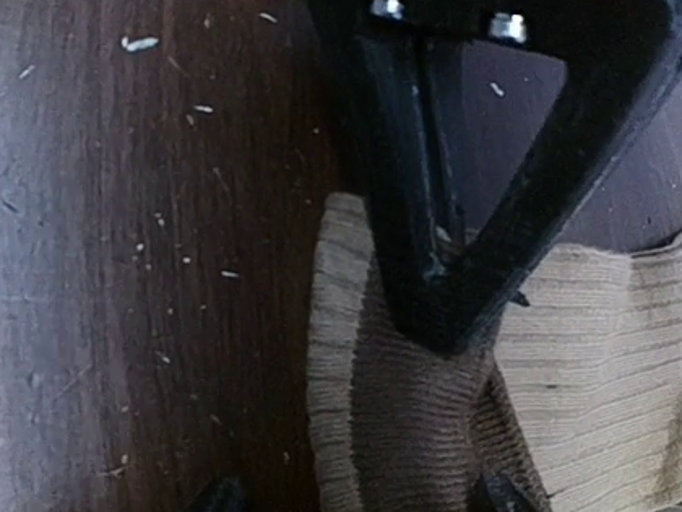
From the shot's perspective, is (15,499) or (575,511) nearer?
(15,499)

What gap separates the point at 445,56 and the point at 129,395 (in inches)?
3.63

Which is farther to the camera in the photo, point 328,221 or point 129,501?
point 328,221

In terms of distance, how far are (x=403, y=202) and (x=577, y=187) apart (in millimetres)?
33

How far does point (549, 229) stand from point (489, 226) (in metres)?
0.011

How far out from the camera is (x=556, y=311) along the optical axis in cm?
13.9

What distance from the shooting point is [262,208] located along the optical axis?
0.116m

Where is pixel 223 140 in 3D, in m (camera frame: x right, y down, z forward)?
(-0.025, -0.025, 0.115)

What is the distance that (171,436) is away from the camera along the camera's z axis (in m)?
0.098

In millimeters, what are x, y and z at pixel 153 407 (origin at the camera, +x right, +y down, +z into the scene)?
(-35, 29, 98)

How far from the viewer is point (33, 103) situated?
0.098 meters

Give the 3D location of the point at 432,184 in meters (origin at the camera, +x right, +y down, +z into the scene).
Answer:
(0.018, -0.014, 0.105)

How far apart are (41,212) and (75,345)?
26mm

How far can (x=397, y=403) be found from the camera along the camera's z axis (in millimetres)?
111

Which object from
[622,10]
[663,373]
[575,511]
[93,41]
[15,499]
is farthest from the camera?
[663,373]

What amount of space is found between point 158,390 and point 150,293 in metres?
0.019

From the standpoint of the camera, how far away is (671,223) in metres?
0.181

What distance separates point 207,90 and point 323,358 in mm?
63

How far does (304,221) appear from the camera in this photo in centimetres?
11.9

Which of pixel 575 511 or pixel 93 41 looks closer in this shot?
pixel 93 41

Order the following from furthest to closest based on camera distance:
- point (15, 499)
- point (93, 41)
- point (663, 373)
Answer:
point (663, 373) → point (93, 41) → point (15, 499)

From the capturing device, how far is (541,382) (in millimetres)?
131

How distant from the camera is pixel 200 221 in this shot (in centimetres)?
10.9
